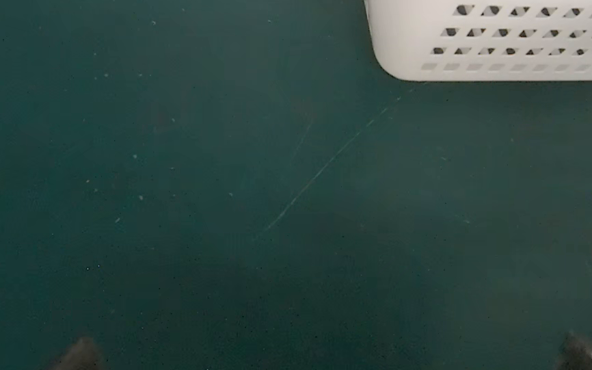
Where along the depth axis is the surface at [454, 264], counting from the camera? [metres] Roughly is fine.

approx. 0.17 m

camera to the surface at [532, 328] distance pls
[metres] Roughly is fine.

approx. 0.16 m

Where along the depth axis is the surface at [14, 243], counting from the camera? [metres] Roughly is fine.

approx. 0.18 m

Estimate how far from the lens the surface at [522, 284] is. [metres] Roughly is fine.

approx. 0.17 m

